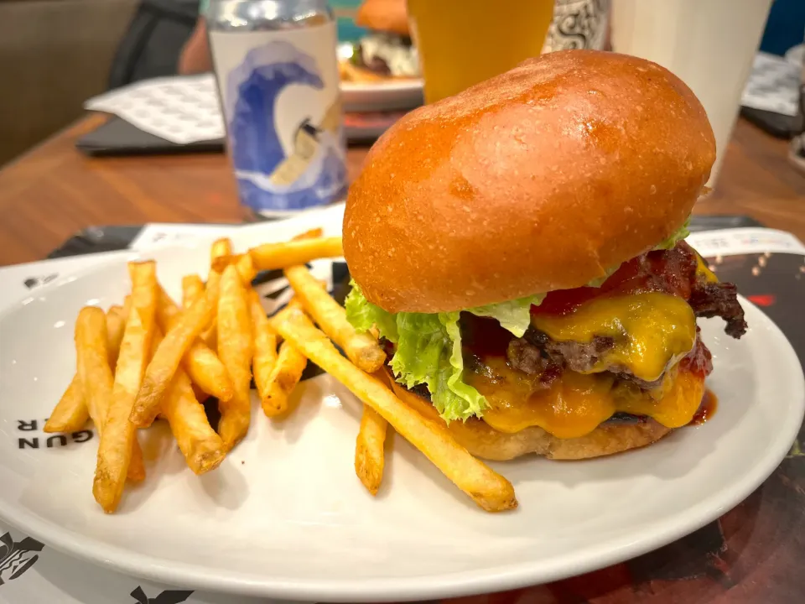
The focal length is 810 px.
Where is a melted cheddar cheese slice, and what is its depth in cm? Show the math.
Pixel: (580, 399)
Endpoints: (468, 381), (701, 399)
Apparent size = √((701 - 468)² + (399 - 381)²) = 234 px
True size ≈ 7.2 cm
Depth = focal length × true size / apparent size = 810 × 7.2 / 234 = 24.9 cm
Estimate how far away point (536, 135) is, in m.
0.222
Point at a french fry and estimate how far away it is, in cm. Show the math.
Pixel: (125, 389)
Endpoints: (105, 510), (150, 261)
Apparent size = √((150 - 105)² + (510 - 261)²) = 253 px
True size ≈ 8.1 cm
Depth = focal length × true size / apparent size = 810 × 8.1 / 253 = 25.9 cm
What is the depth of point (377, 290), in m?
0.250
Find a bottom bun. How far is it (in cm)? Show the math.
Pixel: (534, 434)
Endpoints: (398, 397), (665, 434)
Apparent size = √((665 - 398)² + (434 - 397)²) = 270 px
True size ≈ 8.4 cm
Depth = focal length × true size / apparent size = 810 × 8.4 / 270 = 25.2 cm
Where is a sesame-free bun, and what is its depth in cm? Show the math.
Pixel: (527, 184)
Endpoints: (344, 254), (703, 113)
Apparent size = √((703 - 344)² + (254 - 113)²) = 386 px
True size ≈ 10.8 cm
Depth = focal length × true size / apparent size = 810 × 10.8 / 386 = 22.7 cm
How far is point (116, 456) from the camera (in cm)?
23.9
